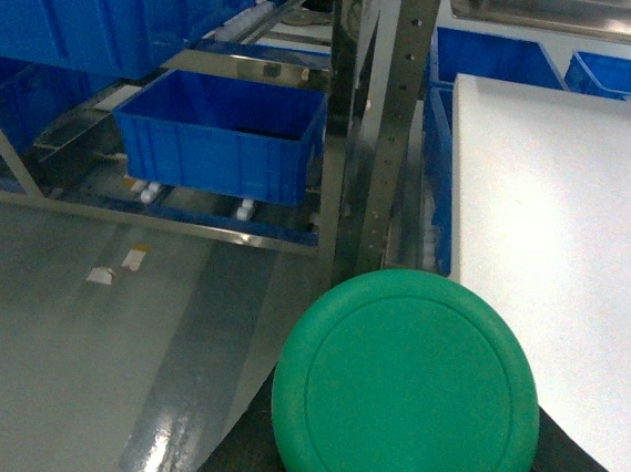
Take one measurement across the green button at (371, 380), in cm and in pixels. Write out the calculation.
Real size: about 3.9 cm
Edge pixels: (274, 380), (533, 380)
Size in pixels = 533 - 274 = 259 px
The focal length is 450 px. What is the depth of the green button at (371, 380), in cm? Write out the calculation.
Distance = focal length * real size / size in pixels = 450 * 3.9 / 259 = 6.8 cm
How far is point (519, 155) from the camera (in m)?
0.460
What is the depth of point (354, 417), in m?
0.063
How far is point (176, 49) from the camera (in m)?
0.565
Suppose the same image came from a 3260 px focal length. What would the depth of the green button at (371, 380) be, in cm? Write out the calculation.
Distance = focal length * real size / size in pixels = 3260 * 3.9 / 259 = 49.1 cm
